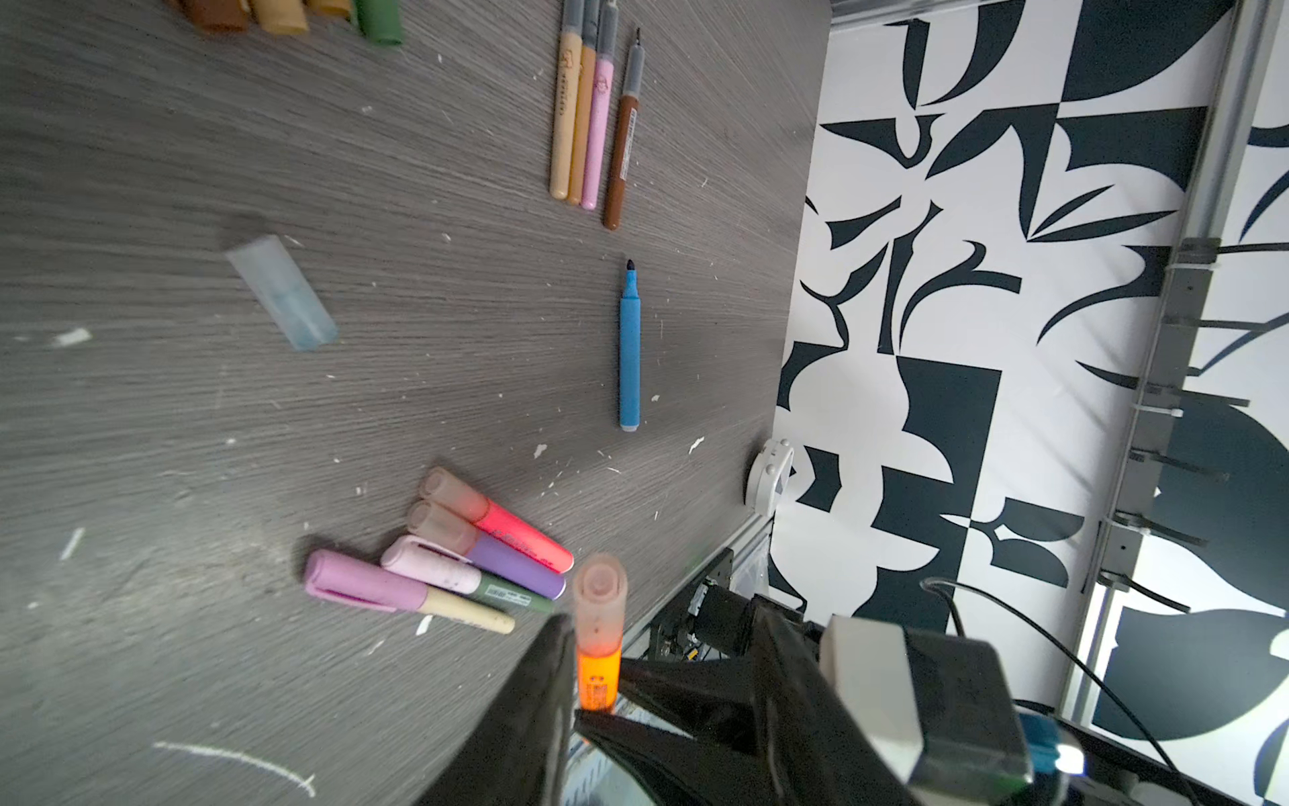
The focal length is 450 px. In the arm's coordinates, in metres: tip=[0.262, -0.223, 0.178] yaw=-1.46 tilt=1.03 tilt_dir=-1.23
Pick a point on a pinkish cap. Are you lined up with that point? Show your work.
Pinkish cap: pixel (346, 580)
Spot straight below the gripper: (295, 459)
Gap right in the picture ≈ 0.004 m
Gap up in the picture ≈ -0.051 m
Picture right, in the arm's axes = (cos(yaw), sin(yaw)) = (cos(-1.46), sin(-1.46)) = (0.111, -0.994)
Picture up, in the arm's axes = (-sin(yaw), cos(yaw)) = (0.994, 0.111)
Move = gap right × picture right + gap up × picture up = 0.004 × (0.111, -0.994) + (-0.051) × (0.994, 0.111) = (-0.050, -0.010) m
Goal = tip + move = (0.262, -0.223) + (-0.050, -0.010) = (0.212, -0.233) m
Length of the move = √((-0.050)² + (-0.010)²) = 0.051 m
Lined up (within 0.02 m)? 0.051 ≥ 0.02, so no
